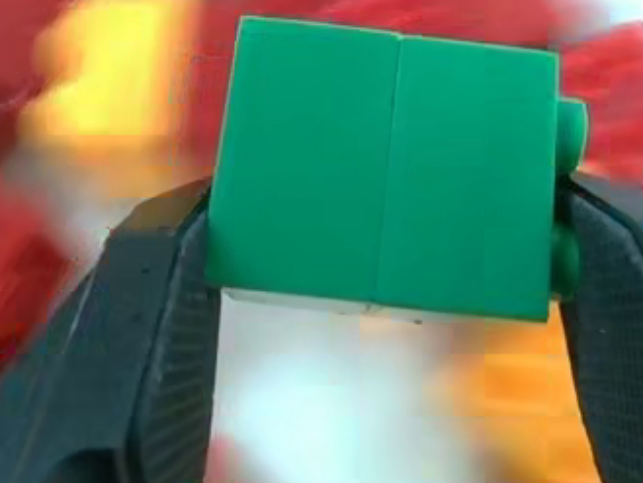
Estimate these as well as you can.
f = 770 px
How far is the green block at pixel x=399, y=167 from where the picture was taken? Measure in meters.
0.087
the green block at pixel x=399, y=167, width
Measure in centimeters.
3.8
